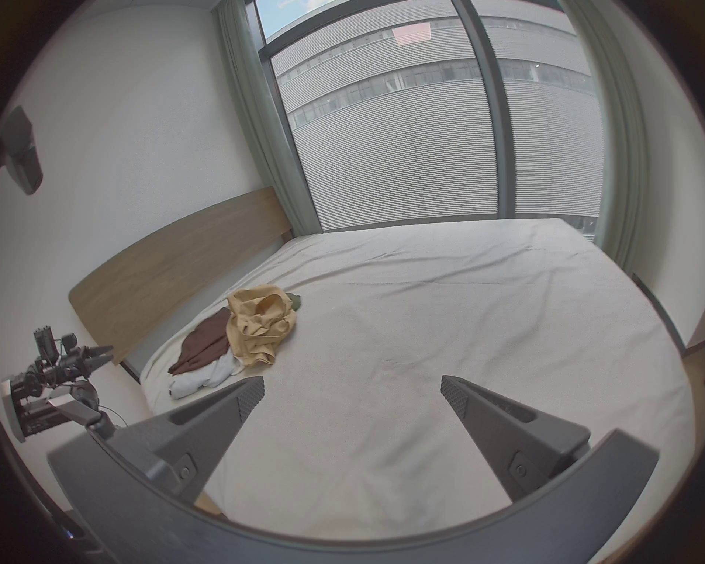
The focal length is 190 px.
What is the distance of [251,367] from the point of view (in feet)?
1.606

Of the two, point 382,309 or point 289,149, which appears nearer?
point 382,309

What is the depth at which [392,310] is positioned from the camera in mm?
552

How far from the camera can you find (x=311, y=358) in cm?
47.4

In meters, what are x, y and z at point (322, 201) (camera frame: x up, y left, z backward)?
(0.651, 0.243, -1.464)

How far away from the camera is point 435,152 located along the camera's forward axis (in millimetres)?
1019

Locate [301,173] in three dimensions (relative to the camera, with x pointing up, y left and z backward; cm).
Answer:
(83.7, 38.9, -133.2)

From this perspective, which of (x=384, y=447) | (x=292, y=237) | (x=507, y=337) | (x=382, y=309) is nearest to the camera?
(x=384, y=447)

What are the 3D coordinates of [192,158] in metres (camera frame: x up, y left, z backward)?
(0.762, 0.985, -0.826)

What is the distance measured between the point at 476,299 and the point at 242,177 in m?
1.612

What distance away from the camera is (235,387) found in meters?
0.070

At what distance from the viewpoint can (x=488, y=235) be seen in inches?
31.51

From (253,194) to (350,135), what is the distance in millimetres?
809

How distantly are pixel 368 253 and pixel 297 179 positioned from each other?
0.860 meters

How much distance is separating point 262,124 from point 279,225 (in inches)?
30.83

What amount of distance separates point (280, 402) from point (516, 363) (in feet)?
1.718

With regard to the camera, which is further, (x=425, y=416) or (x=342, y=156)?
(x=342, y=156)

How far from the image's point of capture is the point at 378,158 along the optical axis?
45.72 inches

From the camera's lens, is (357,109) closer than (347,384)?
No

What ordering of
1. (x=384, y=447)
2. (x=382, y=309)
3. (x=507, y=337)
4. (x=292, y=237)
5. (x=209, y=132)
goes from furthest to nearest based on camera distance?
(x=292, y=237), (x=209, y=132), (x=382, y=309), (x=507, y=337), (x=384, y=447)

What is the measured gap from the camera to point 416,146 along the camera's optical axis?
1037 mm

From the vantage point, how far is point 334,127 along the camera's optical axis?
1.127 meters

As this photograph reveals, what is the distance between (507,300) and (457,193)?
0.955 metres
